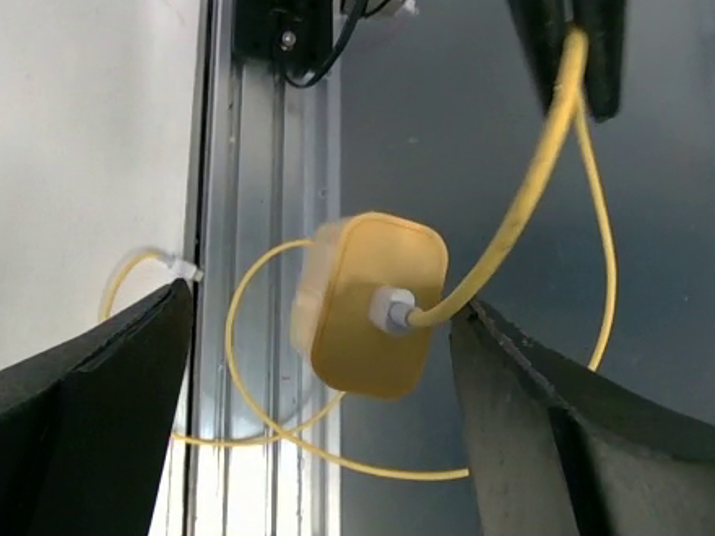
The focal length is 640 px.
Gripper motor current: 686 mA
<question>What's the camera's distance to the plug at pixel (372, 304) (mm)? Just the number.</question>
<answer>143</answer>
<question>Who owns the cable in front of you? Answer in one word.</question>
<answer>Unknown</answer>
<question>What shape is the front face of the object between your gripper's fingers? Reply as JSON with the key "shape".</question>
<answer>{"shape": "rounded rectangle"}</answer>
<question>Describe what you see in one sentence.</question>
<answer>A yellowish block with rounded corners and a yellow cable attached to its face sits between two dark gripper fingers, above metal profile strips and a dark grey surface, with another dark tool holding the cable at the top.</answer>
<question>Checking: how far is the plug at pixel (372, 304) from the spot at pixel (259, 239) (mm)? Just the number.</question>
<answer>271</answer>
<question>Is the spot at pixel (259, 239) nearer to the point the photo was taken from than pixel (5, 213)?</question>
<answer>No.</answer>
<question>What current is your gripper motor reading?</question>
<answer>My gripper motor current reads 686 mA.</answer>
